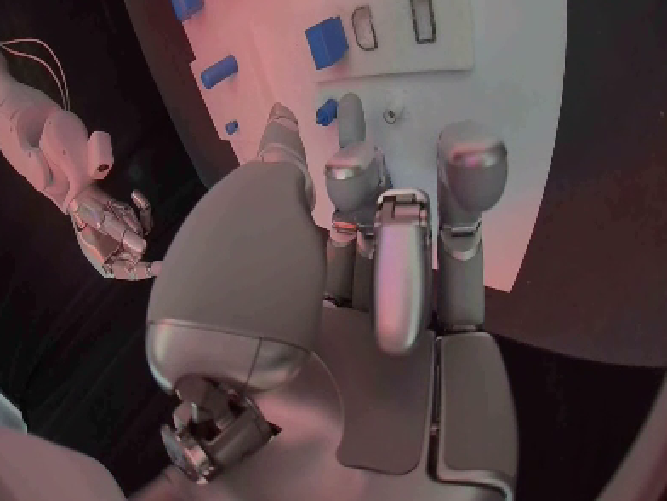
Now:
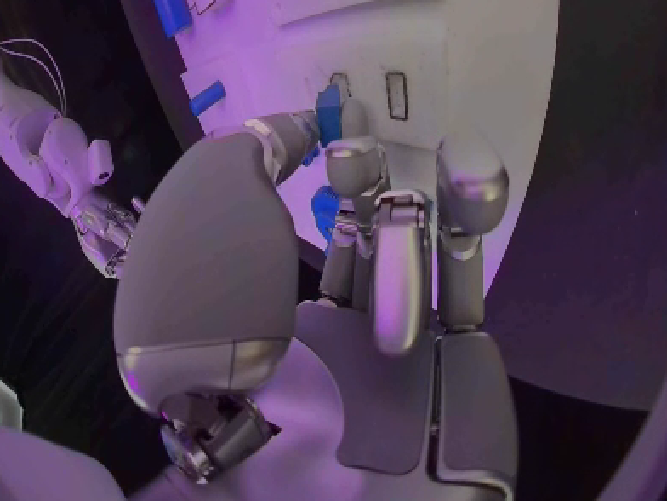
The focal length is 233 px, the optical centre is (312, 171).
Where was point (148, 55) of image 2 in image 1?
[156, 57]
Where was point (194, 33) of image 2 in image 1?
[205, 12]
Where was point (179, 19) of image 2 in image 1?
[190, 1]
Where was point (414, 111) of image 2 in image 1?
[441, 29]
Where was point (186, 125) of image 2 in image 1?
[194, 125]
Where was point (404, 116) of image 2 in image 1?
[431, 38]
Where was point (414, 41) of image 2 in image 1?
out of view
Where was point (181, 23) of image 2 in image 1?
[191, 4]
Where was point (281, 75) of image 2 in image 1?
[298, 30]
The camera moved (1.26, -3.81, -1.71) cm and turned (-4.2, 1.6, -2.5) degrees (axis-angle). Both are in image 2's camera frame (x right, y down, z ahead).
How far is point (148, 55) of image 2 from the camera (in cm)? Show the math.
Match in image 1: (156, 57)
Lens distortion: too large to triangulate
Depth by eye ≈ 38.0 cm
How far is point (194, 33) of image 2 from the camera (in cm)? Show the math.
Match in image 1: (205, 12)
Lens distortion: too large to triangulate
Depth by eye ≈ 22.7 cm
